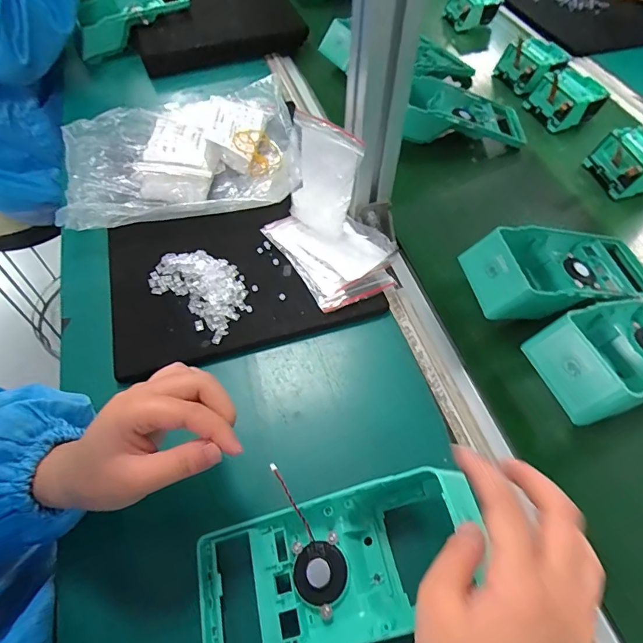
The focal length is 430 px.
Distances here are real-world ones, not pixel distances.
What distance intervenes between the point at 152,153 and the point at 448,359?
363 mm

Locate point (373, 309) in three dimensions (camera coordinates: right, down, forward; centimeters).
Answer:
(4.8, -1.1, 40.0)

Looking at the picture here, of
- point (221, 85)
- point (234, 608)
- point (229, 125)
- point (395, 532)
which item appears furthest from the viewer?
point (221, 85)

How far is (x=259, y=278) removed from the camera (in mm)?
415

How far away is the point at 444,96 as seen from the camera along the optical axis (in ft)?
1.902

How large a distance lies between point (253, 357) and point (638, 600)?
57.2cm

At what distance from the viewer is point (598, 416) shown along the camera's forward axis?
336 mm

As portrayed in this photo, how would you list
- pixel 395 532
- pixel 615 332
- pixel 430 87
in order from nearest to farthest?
pixel 395 532 < pixel 615 332 < pixel 430 87

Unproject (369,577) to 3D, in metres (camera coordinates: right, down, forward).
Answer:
(0.031, 0.167, 0.281)

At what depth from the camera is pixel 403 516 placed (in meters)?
0.305

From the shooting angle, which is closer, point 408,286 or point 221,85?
point 408,286

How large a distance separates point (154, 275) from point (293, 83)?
46.3 centimetres

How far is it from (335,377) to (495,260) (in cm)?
18.2

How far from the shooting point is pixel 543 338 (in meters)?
0.362

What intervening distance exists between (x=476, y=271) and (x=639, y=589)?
47.6 cm

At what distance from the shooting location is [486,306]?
1.282 ft

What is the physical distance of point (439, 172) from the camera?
54.3 cm

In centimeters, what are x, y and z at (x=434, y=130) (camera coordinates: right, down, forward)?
(14.1, -23.9, 54.2)

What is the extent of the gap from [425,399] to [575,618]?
0.192 m

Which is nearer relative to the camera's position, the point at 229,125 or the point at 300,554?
the point at 300,554

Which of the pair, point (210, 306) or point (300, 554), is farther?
point (210, 306)

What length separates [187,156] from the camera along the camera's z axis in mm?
454

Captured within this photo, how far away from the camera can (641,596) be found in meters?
0.535
